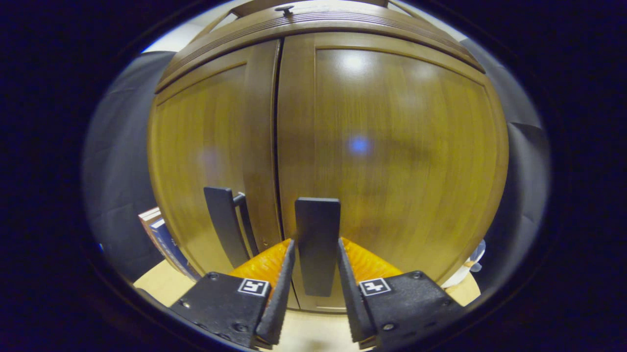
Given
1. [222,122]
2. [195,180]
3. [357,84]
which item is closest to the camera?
[357,84]

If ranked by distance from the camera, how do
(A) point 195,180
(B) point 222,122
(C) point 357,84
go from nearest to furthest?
(C) point 357,84 → (B) point 222,122 → (A) point 195,180

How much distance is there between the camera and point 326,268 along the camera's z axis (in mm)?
136

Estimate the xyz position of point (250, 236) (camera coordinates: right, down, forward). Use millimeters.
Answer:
(-71, 71, 151)

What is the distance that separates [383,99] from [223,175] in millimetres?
172

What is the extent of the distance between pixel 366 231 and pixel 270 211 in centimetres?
9.9

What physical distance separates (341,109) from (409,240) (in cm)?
17.0

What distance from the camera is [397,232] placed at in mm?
141

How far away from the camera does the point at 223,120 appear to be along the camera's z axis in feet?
0.407

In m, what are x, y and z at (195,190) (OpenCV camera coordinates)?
(-0.150, 0.015, 0.155)

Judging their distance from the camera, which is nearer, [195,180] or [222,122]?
[222,122]

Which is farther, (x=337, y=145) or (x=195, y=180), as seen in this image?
(x=195, y=180)

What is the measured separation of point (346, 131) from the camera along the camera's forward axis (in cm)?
11.8

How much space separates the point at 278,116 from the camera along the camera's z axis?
12.0 centimetres

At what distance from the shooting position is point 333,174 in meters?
0.130

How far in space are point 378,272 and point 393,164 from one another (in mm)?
96

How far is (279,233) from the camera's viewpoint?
0.519 feet

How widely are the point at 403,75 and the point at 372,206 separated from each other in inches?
5.65

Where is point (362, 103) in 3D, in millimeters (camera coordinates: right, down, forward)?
(38, -69, 109)

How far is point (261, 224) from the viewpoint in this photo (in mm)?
157

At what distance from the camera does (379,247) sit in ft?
0.492

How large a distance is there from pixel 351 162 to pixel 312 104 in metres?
0.063

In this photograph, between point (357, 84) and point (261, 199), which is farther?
point (261, 199)
